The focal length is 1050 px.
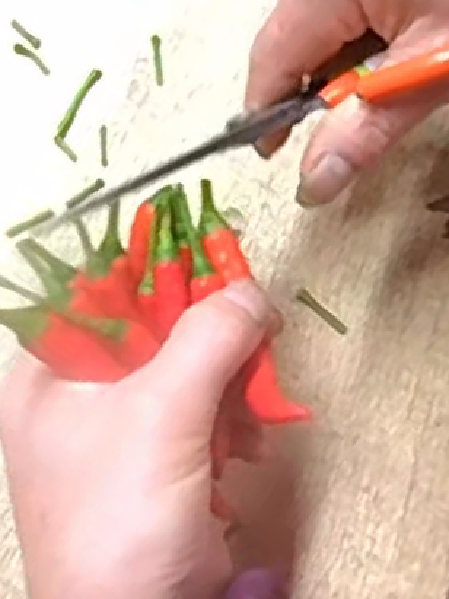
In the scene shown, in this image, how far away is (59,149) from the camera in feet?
1.281

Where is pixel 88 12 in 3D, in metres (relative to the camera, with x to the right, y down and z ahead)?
(-0.054, -0.114, 0.406)

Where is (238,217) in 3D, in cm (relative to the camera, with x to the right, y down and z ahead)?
(0.5, -3.0, 38.6)

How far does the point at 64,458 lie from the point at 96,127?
153 millimetres

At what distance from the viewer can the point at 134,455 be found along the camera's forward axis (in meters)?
0.275

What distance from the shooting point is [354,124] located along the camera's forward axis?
0.980 ft

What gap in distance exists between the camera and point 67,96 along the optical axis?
0.395 m

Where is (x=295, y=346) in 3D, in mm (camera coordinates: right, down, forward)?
(25, 16, 377)

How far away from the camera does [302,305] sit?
380 mm

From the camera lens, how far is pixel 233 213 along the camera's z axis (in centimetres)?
38.7

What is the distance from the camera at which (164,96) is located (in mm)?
400

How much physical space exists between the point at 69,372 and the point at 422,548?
143 millimetres

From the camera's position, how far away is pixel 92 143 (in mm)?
392

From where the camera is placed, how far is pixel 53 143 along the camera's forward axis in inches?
15.37
